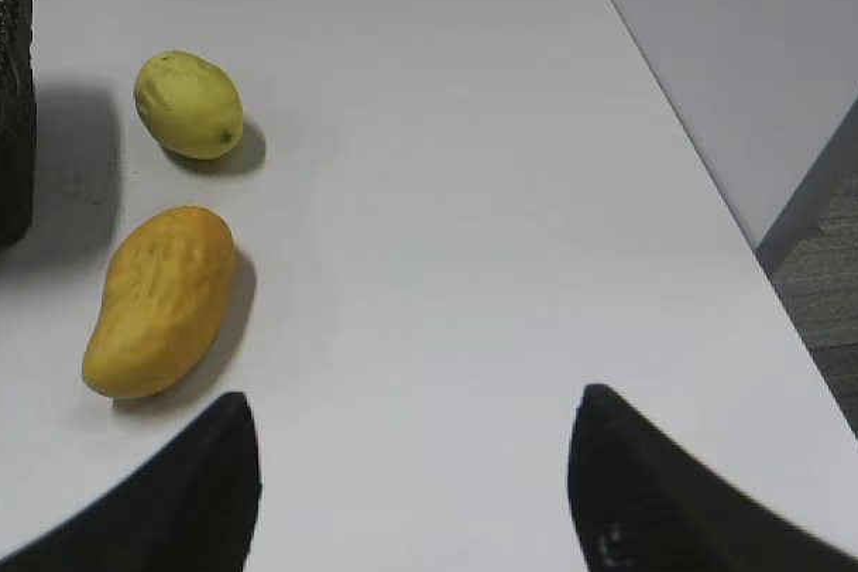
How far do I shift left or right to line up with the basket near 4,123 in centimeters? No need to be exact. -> 21 cm left
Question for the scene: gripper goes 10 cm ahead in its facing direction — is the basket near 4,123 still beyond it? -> Yes
